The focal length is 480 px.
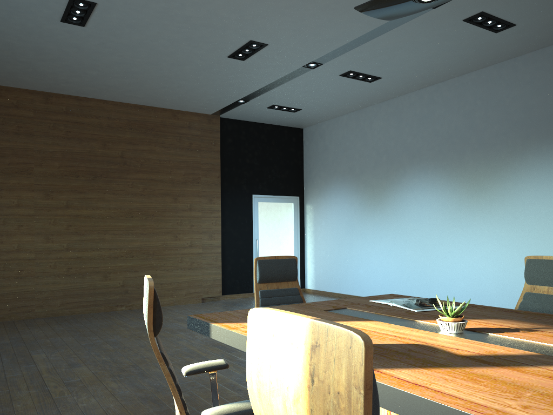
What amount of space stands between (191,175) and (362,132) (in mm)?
3386

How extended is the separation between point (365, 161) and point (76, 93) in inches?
208

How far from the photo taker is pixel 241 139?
9985 millimetres

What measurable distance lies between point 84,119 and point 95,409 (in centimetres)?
597

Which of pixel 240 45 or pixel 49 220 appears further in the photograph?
pixel 49 220

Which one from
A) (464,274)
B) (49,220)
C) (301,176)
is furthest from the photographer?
(301,176)

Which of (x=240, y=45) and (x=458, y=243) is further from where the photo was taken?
(x=458, y=243)

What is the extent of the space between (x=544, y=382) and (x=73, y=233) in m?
7.84

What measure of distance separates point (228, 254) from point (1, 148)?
440 cm

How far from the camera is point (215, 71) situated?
23.1 feet

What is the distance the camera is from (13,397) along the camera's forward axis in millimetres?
3867

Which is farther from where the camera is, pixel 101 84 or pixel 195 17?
pixel 101 84

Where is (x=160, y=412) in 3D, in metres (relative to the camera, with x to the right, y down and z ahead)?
(-0.85, 1.34, 3.52)

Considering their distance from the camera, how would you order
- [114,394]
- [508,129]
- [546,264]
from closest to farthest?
[546,264] → [114,394] → [508,129]

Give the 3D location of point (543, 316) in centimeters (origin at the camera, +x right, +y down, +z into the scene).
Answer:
(154, 50, 276)

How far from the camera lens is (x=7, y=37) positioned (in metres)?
5.77

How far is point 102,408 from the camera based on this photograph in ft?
11.8

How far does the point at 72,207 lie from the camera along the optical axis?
8.09 meters

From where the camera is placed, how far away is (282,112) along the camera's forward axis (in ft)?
30.9

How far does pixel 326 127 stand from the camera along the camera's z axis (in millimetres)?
10124

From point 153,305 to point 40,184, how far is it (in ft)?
23.1

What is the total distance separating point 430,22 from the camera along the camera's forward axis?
5.51m

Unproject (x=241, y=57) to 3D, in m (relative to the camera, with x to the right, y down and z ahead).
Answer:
(-0.47, -2.33, 6.49)
